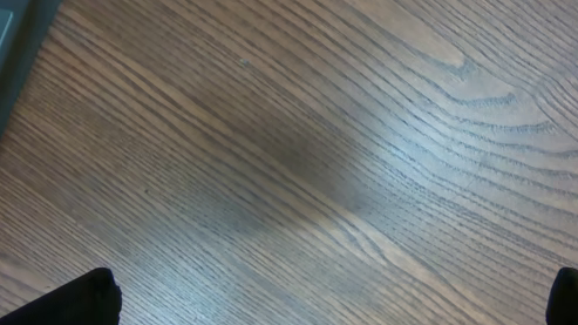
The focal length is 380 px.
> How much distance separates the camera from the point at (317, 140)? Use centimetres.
24.5
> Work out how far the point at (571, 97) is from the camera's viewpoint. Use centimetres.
22.8
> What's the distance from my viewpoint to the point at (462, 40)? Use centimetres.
22.9
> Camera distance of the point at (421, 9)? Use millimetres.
228
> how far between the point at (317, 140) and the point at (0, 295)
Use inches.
9.8
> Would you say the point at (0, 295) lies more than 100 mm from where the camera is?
yes
